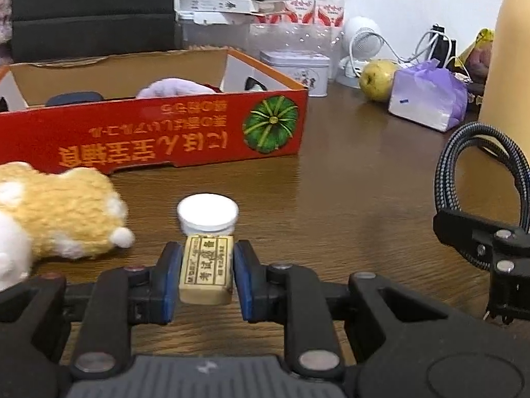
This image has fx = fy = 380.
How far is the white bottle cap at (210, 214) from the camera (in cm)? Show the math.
True size: about 4.1 cm
Endpoints: (177, 214), (237, 214)
Size in pixels = 237 - 177 = 60 px
Depth = focal length * true size / size in pixels = 380 * 4.1 / 60 = 26.0 cm
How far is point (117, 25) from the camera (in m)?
0.527
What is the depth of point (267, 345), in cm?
17.9
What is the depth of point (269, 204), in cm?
30.5
